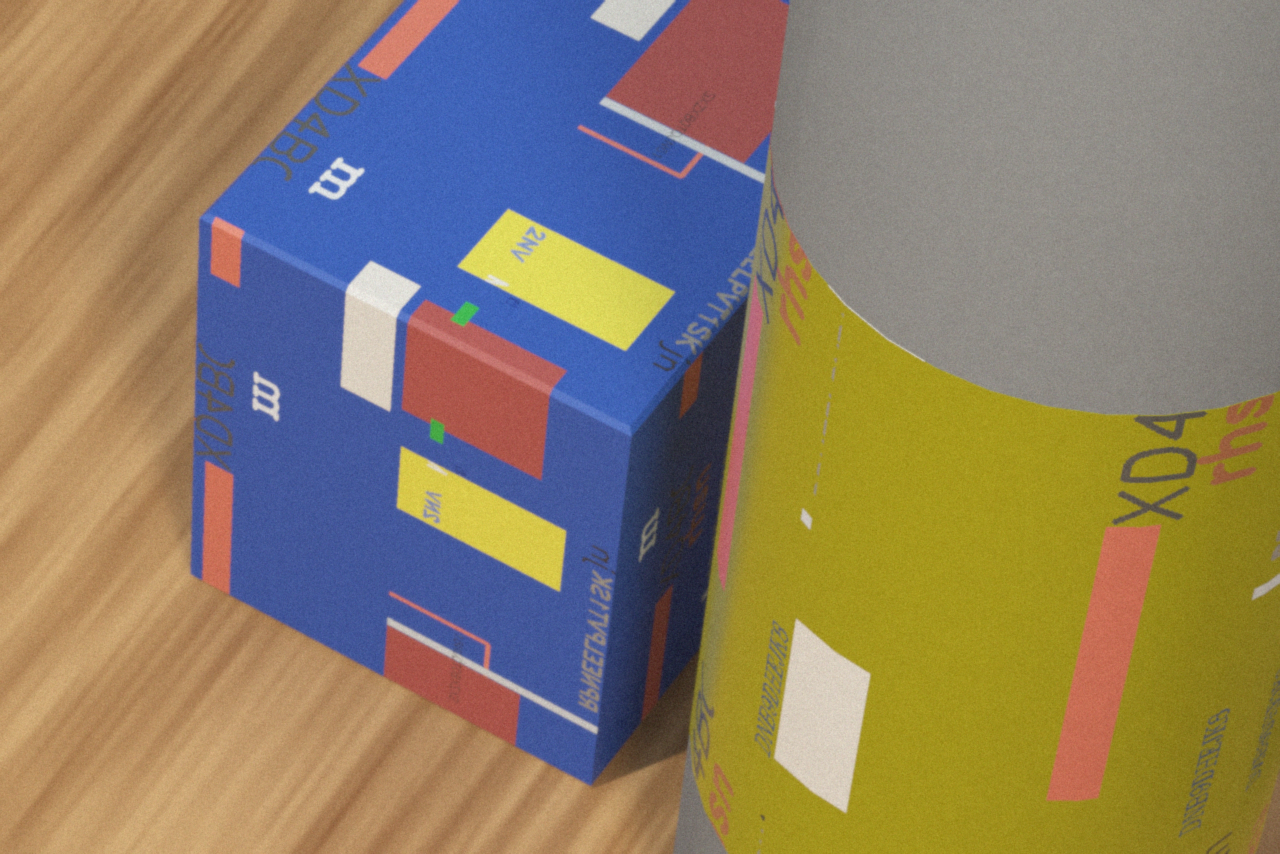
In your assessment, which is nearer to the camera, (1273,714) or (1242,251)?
(1242,251)

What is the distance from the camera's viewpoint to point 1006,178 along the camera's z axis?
58.7 centimetres

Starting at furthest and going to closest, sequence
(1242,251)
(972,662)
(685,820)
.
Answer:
1. (685,820)
2. (972,662)
3. (1242,251)

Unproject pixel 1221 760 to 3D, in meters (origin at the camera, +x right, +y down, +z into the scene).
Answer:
(0.071, 0.041, 0.670)

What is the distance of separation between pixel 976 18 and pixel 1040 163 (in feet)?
0.055

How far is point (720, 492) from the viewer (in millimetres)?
750

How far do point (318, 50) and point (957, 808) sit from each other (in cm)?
22.8

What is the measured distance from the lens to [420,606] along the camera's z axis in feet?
2.467

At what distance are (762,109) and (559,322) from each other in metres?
0.049

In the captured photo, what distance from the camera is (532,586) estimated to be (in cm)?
73.5

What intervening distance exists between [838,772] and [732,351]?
0.076 metres

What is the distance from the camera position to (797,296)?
628 millimetres

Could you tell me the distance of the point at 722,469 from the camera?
2.446ft

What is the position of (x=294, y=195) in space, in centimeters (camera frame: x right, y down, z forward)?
(-4.6, -3.1, 72.5)

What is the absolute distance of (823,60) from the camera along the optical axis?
60.2cm

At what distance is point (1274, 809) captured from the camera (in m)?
0.765

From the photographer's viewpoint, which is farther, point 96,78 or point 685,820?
point 96,78

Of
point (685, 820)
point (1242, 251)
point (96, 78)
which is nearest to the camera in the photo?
point (1242, 251)

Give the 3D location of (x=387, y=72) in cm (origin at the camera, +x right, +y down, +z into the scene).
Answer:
(-3.4, -4.8, 74.1)

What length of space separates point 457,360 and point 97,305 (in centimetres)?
11.4

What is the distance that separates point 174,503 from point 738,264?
0.351ft

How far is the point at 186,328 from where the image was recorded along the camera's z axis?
31.84 inches
